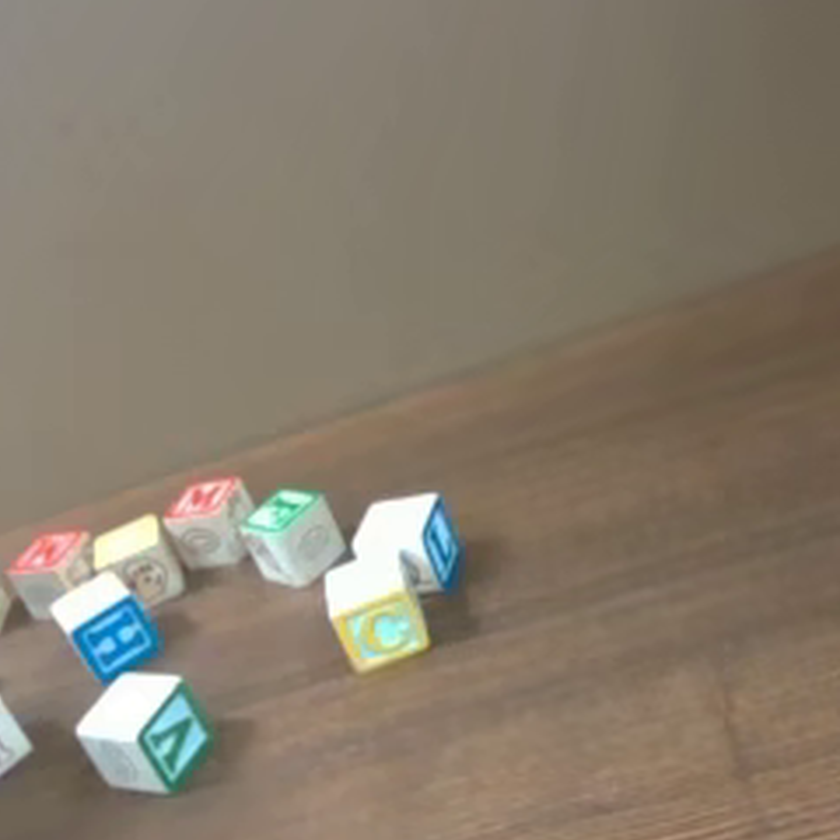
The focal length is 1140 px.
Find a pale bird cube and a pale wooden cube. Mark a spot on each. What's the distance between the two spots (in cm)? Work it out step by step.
Pale bird cube: at (404, 530), depth ≈ 45.2 cm
Pale wooden cube: at (295, 537), depth ≈ 49.1 cm
Difference across the image ≈ 5.0 cm
Depth difference = 49.1 - 45.2 = 3.9 cm
Distance = √(difference across the image² + depth difference²) = √(5.0² + 3.9²) = 6.3 cm
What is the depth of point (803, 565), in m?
0.400
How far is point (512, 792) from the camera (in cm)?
34.9
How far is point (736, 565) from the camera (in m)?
0.412
